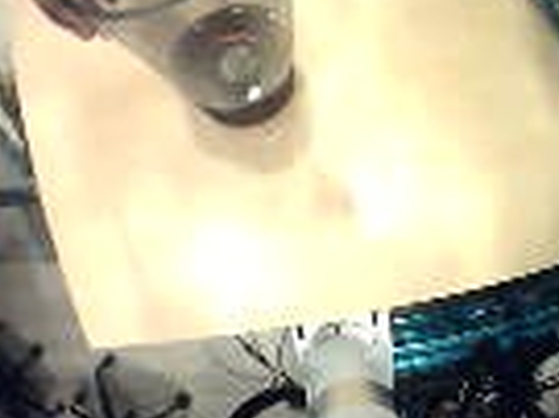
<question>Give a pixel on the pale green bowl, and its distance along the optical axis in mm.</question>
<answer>Not visible</answer>
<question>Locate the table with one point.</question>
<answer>x=370, y=188</answer>
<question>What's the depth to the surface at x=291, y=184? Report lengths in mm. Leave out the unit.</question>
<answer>365</answer>
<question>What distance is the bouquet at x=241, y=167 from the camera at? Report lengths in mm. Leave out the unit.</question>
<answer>Can't see any bouquet</answer>
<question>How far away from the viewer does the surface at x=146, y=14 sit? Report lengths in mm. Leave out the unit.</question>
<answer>113</answer>
